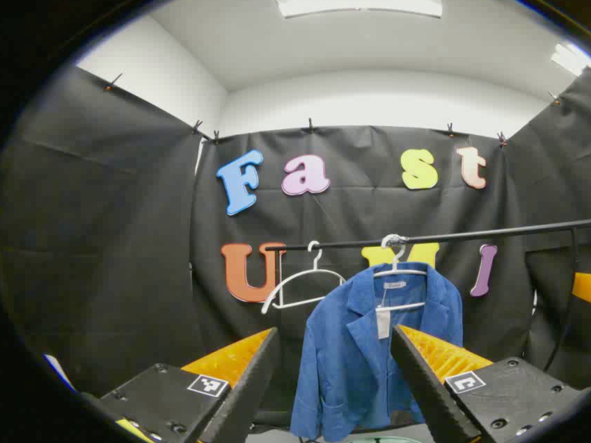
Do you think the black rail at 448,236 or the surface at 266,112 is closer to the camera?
black rail at 448,236
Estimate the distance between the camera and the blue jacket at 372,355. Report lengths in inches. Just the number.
14
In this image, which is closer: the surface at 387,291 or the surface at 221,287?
surface at 387,291
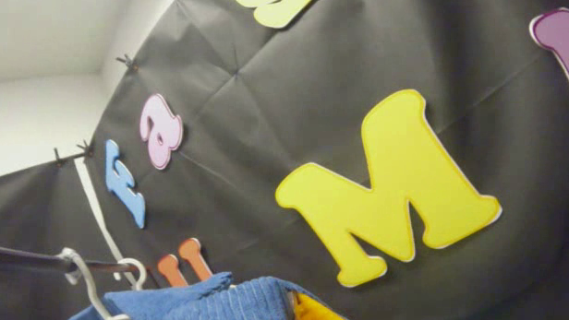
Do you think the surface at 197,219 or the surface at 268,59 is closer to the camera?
surface at 268,59
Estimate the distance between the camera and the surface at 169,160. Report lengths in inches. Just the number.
32
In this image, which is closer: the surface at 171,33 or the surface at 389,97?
surface at 389,97
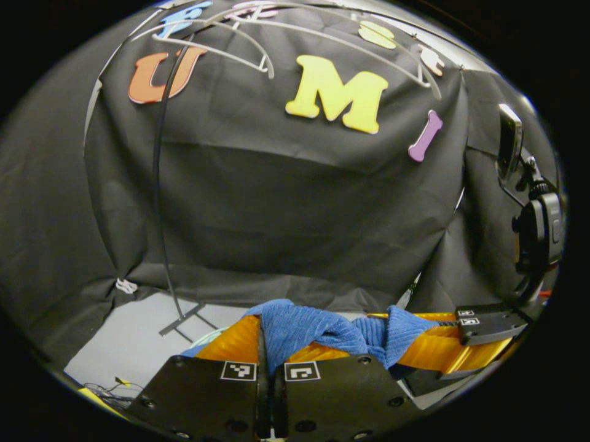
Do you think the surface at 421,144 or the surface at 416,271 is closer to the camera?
surface at 421,144
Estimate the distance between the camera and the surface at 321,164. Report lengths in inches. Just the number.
23
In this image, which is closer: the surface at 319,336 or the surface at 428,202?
surface at 319,336
